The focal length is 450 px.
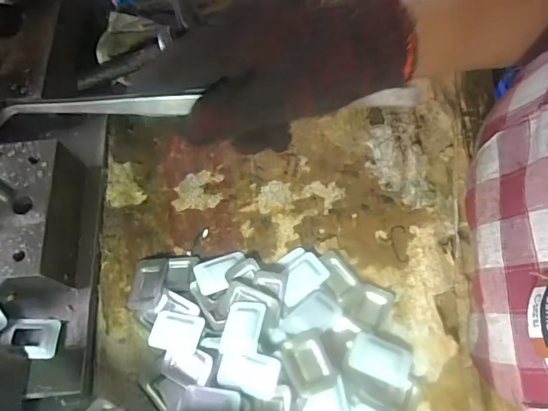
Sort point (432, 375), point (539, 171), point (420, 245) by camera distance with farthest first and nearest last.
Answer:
point (420, 245) → point (432, 375) → point (539, 171)

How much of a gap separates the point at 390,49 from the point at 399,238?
15.0cm

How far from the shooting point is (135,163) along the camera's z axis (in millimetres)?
393

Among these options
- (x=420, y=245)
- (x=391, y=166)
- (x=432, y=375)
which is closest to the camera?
(x=432, y=375)

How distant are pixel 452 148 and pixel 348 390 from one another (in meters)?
0.218

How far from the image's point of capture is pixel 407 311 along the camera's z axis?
0.325 metres

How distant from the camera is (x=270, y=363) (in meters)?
0.296

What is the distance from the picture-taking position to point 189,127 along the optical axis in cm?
29.6

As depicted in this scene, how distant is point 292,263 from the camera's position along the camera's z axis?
34.4 centimetres

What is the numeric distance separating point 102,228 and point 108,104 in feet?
0.356

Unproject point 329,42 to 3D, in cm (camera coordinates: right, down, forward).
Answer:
(3.2, -9.2, 25.6)

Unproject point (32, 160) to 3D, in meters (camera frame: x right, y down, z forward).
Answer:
(-0.169, -0.031, 0.334)

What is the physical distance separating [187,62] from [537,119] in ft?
0.677

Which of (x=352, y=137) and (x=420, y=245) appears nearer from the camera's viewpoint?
(x=420, y=245)

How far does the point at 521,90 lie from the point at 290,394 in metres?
0.244

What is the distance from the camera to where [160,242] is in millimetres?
370

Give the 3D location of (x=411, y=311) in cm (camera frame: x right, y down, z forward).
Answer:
(10.2, 7.9, 32.5)

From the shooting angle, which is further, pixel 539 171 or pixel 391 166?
pixel 391 166

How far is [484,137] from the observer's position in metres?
0.294

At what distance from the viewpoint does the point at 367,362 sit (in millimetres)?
302

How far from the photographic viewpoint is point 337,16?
25.7cm

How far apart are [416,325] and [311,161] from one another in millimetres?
159

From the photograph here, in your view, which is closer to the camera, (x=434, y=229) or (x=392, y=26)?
(x=392, y=26)
